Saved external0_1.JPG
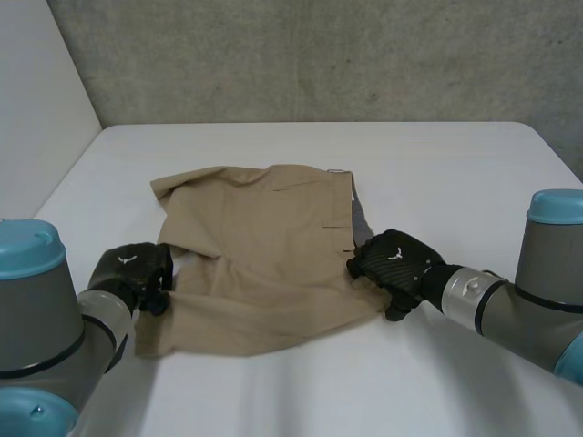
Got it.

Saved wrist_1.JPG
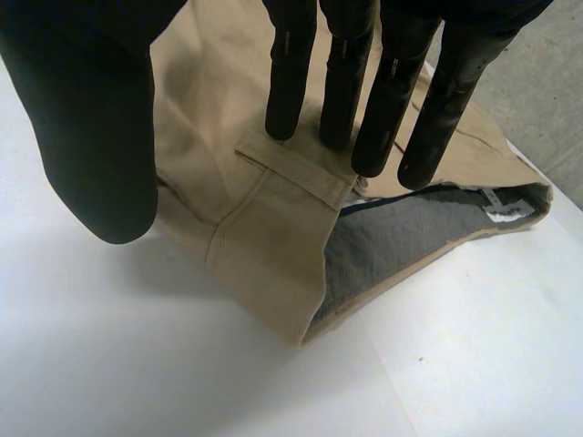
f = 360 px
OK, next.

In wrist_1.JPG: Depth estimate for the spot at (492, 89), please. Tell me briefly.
Maybe 0.645 metres.

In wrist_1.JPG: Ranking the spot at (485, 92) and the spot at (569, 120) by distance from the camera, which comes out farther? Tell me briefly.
The spot at (485, 92), I'd say.

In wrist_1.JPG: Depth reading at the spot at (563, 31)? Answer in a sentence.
That's 0.560 metres.

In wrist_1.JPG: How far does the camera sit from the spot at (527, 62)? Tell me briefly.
0.600 metres or so.

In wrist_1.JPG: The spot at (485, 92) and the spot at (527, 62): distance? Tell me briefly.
Around 0.077 metres.

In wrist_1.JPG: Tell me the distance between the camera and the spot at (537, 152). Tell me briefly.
Depth: 0.583 metres.

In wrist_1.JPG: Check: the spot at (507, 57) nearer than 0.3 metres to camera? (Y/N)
N

